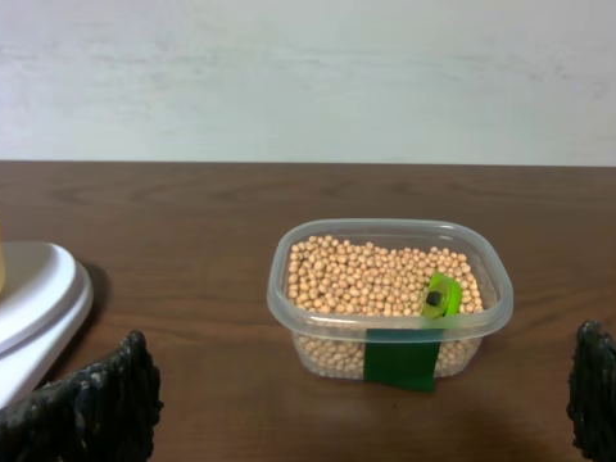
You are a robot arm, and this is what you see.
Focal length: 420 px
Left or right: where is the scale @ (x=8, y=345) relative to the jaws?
left
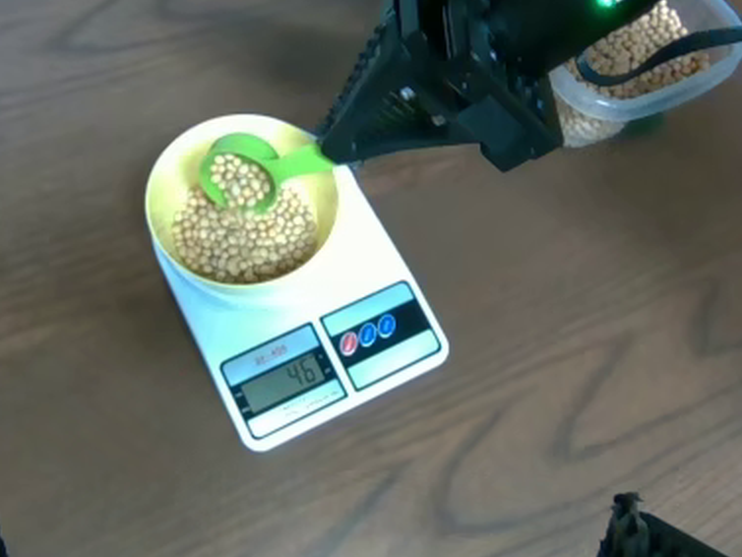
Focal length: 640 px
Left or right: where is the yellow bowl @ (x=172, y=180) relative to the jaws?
left
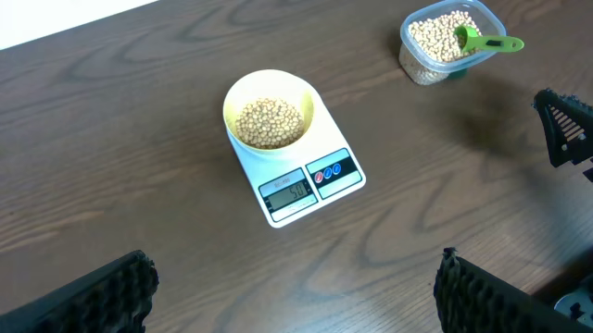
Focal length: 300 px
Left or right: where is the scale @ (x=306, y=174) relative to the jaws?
right
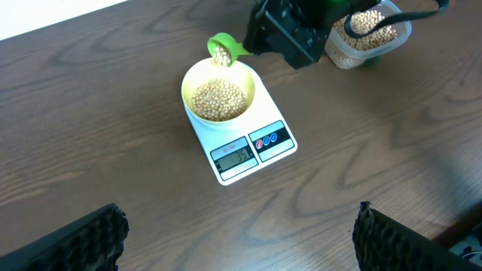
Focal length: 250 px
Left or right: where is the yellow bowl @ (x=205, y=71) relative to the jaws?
left
